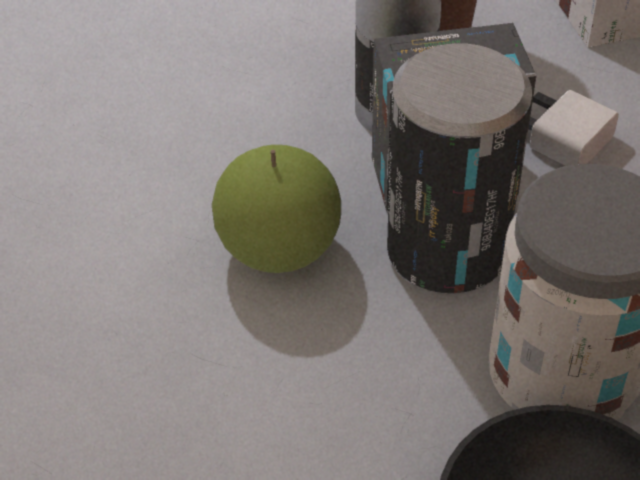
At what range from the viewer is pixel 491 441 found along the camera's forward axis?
54.0 cm

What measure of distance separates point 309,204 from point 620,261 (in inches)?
6.79

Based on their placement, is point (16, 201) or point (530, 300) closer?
point (530, 300)

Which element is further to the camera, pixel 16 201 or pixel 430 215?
pixel 16 201

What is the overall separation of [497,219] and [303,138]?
165 mm

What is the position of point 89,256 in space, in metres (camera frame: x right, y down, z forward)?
(-0.127, 0.009, 0.653)

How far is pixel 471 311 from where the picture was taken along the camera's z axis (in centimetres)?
62.2

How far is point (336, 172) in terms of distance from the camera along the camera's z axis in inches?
27.28

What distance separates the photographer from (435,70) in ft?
1.853

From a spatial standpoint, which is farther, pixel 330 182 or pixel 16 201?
pixel 16 201

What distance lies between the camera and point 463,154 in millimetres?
548

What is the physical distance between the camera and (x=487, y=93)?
0.553 metres

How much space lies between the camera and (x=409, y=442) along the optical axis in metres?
0.569

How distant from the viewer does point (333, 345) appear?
60.9 cm

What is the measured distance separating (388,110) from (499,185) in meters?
0.079

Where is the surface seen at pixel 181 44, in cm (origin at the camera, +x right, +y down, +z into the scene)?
(-9.1, -12.8, 77.5)

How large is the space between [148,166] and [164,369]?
0.149m

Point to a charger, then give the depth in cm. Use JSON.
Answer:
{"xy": [571, 128], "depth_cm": 68.4}
